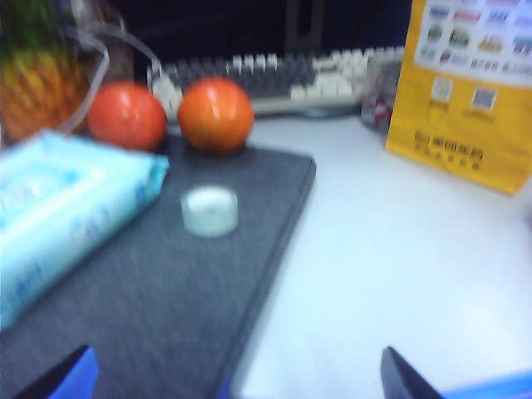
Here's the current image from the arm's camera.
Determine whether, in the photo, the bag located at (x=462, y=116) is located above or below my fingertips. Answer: Above
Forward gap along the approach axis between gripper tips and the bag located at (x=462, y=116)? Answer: 32.0 centimetres
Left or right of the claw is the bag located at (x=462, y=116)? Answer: Right
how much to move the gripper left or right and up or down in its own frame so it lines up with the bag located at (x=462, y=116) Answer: 20.1 centimetres to the right / 3.4 centimetres down
